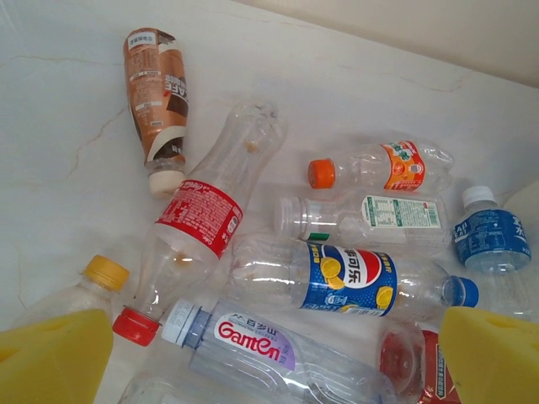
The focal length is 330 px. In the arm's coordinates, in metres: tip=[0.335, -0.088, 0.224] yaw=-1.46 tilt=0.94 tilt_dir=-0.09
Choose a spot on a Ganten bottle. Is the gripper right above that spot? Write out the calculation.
Ganten bottle: pixel (261, 345)
Going straight down, the gripper lands at: (218, 349)
Error right in the image ≈ 0.029 m
Error up in the image ≈ 0.003 m
Image right, in the arm's axes = (cos(yaw), sin(yaw)) = (cos(-1.46), sin(-1.46)) = (0.111, -0.994)
Image up, in the arm's axes = (-sin(yaw), cos(yaw)) = (0.994, 0.111)
Move = error right × image right + error up × image up = 0.029 × (0.111, -0.994) + 0.003 × (0.994, 0.111) = (0.006, -0.028) m
Goal = tip + move = (0.335, -0.088) + (0.006, -0.028) = (0.341, -0.116) m
Distance to move = √(0.006² + (-0.028)²) = 0.029 m
Lined up (within 0.02 m)? 0.029 ≥ 0.02, so no
